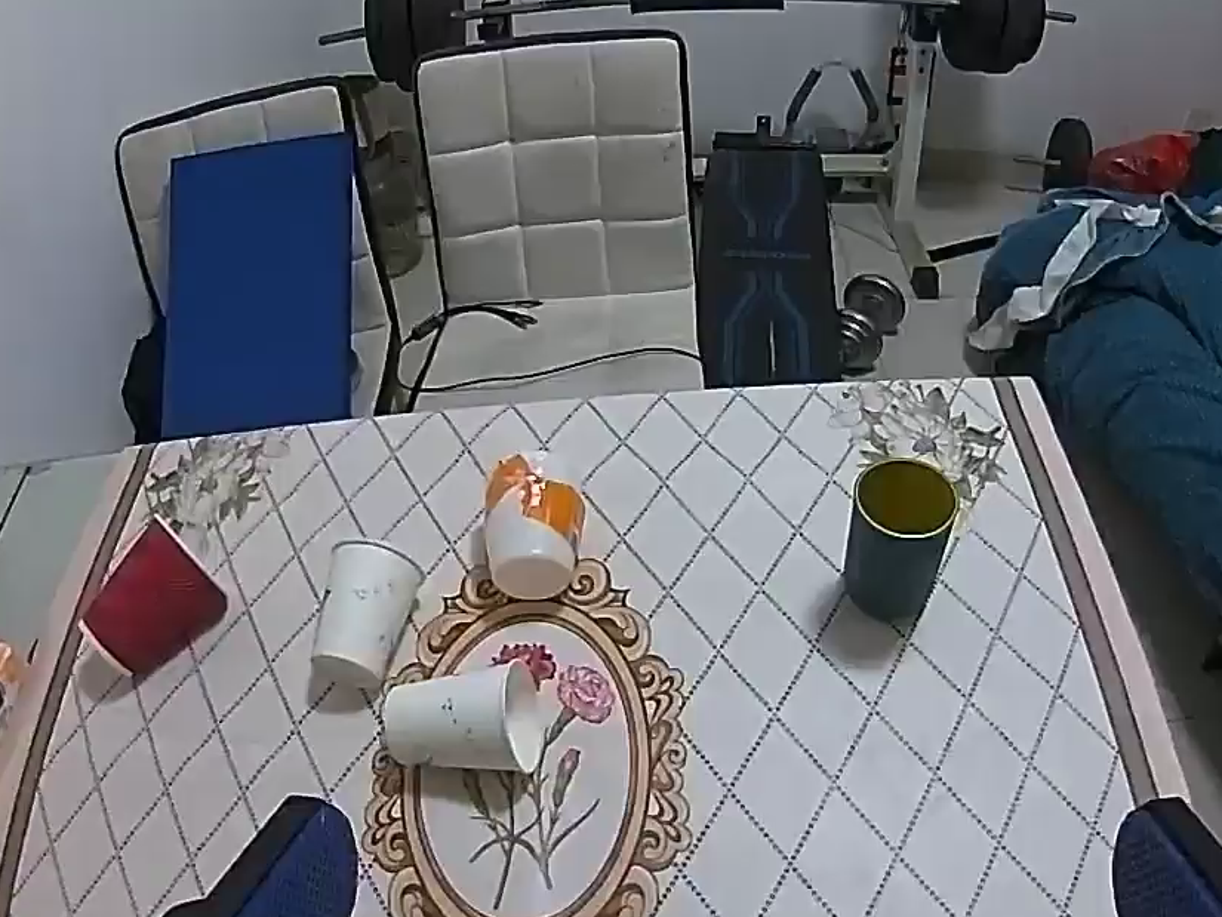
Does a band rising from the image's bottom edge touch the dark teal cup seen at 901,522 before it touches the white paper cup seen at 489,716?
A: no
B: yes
A
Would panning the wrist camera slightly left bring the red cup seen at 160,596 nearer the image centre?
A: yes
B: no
A
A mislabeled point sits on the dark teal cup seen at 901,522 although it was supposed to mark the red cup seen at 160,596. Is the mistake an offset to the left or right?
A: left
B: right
B
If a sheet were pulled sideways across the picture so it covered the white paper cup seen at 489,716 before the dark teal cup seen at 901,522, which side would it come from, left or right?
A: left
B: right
A
